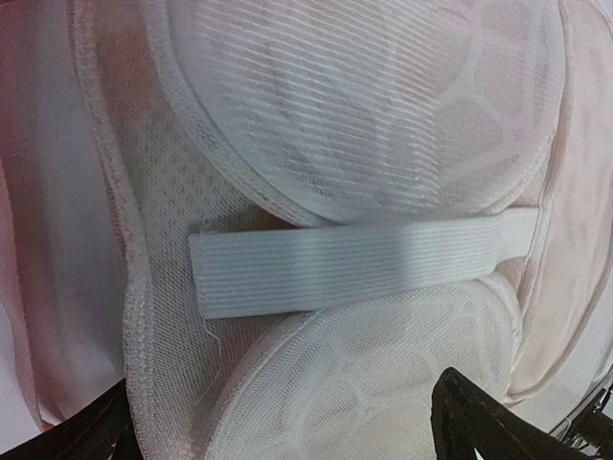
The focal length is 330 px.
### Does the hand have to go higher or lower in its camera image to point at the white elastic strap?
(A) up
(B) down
(A) up

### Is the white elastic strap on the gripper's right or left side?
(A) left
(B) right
(B) right

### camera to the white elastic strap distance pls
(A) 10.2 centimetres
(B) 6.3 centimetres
(A) 10.2 centimetres

